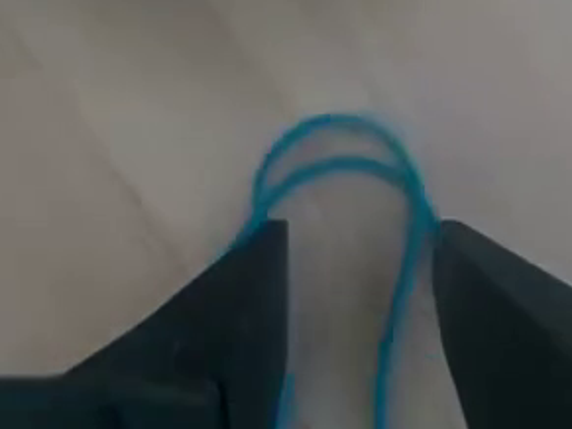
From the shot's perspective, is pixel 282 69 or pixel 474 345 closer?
pixel 474 345

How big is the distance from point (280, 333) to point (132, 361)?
0.05m

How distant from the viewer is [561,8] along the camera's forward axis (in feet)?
0.39

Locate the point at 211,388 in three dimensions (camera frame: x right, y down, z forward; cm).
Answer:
(-0.7, 1.6, 6.2)

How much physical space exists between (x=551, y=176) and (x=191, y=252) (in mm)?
67

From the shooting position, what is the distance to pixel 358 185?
117 millimetres

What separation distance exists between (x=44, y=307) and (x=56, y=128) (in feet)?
0.10

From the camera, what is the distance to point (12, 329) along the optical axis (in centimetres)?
11.5

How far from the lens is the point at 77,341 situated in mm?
115

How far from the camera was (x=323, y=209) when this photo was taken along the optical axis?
4.59 inches

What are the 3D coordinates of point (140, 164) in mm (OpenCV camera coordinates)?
(-26, -9, 117)

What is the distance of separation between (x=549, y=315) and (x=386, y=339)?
0.144 ft

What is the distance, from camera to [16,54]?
0.386ft

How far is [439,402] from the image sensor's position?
115 millimetres

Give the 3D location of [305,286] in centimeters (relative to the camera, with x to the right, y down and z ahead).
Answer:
(0.4, 1.3, 11.6)

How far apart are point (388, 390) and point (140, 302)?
0.151 ft

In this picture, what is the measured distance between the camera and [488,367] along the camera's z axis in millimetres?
85

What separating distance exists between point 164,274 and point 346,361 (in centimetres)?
3.6

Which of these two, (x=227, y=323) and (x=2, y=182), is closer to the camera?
(x=227, y=323)

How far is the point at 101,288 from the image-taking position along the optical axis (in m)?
0.12

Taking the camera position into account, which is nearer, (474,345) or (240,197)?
(474,345)
